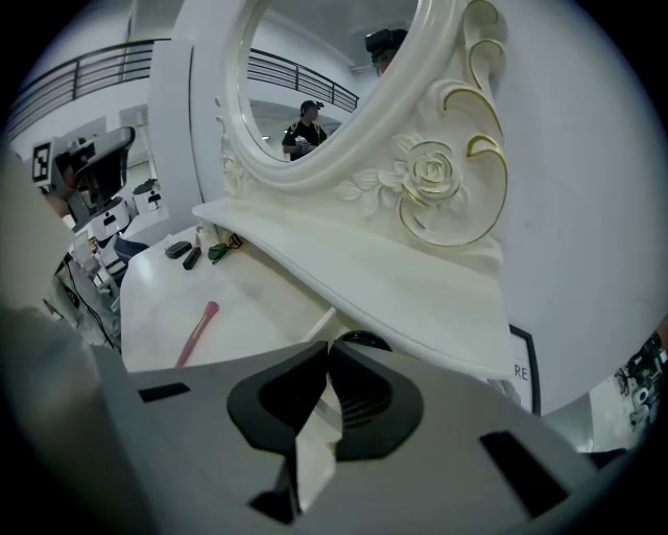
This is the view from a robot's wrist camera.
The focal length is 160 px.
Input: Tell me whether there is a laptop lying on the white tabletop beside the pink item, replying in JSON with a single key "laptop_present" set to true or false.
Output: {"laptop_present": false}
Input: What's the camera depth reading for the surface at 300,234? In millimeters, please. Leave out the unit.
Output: 228
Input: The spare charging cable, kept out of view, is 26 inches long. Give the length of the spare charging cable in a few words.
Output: 26 inches
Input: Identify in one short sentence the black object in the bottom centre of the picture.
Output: It is the pair of black gripper jaws.
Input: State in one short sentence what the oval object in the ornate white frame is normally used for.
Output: It is used for looking at your own reflection.
